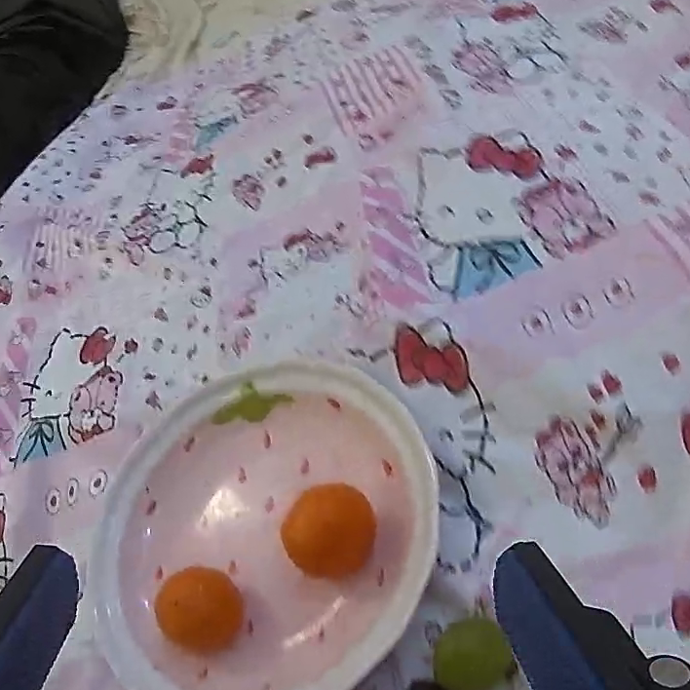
Accounting for perspective, the smaller of the plate located at [209, 487] and the orange located at [327, 531] is the orange.
The orange located at [327, 531], as compared with the plate located at [209, 487], is found further to the right in the image.
